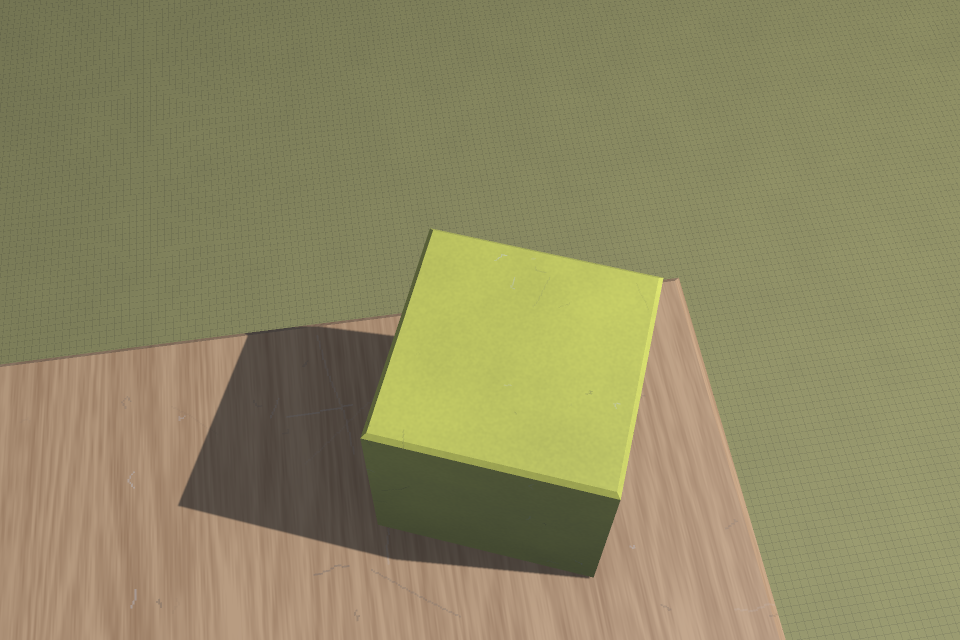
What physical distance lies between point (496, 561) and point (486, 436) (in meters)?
0.053

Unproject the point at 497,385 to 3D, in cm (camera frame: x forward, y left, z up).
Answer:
(21.9, -0.4, -1.3)

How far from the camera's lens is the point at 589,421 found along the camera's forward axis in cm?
21.5

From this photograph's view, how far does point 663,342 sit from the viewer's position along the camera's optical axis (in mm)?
285

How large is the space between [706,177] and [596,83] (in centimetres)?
20.2

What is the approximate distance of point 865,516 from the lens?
112.6 centimetres

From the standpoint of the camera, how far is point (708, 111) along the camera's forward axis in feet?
4.603

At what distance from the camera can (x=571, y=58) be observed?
144.7 centimetres

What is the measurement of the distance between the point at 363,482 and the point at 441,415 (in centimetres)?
5.7

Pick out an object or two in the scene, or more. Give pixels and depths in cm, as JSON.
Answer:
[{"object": "block", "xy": [510, 401], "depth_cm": 21.7}]

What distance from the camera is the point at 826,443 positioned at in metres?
1.168

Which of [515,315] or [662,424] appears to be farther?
[662,424]

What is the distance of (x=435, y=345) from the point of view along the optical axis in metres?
0.223

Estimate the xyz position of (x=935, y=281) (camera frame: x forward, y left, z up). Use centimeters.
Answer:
(127.5, -53.9, 4.6)

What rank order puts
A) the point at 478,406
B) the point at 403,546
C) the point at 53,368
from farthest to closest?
the point at 53,368
the point at 403,546
the point at 478,406

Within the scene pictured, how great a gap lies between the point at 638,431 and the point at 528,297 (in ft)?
0.200

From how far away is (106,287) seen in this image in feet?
4.121

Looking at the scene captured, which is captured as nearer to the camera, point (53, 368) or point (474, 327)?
point (474, 327)
